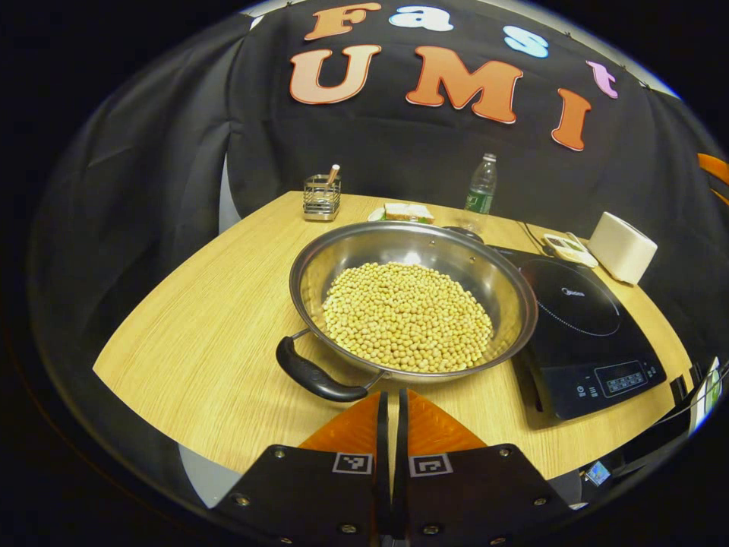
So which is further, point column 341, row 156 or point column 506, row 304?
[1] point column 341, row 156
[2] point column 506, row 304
1
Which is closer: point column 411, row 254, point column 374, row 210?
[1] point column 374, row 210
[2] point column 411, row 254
2
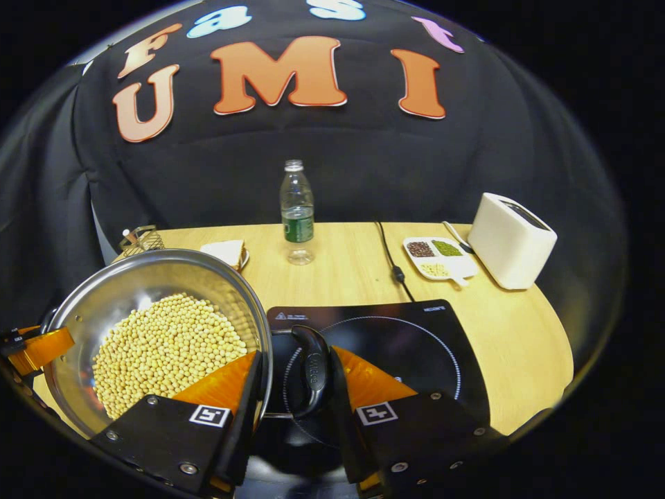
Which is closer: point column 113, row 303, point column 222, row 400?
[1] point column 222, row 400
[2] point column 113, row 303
1
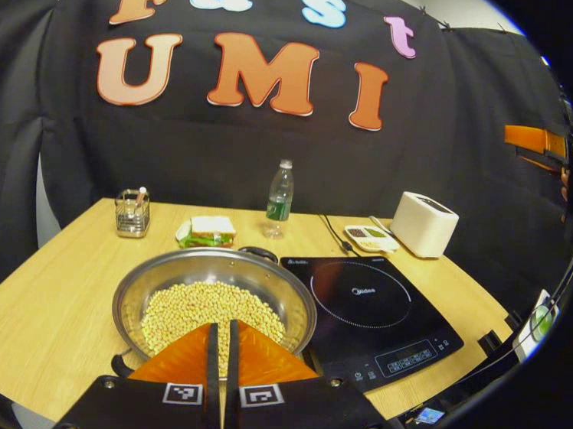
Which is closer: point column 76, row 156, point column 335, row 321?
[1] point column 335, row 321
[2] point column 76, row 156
1
